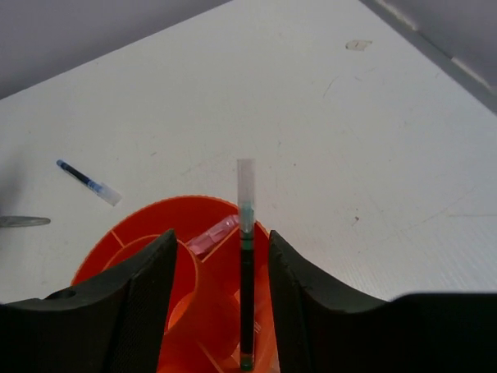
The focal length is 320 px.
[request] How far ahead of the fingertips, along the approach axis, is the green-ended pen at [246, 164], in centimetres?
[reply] 17.7 cm ahead.
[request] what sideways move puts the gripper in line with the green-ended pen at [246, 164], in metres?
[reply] For the green-ended pen at [246, 164]: 0.018 m right.
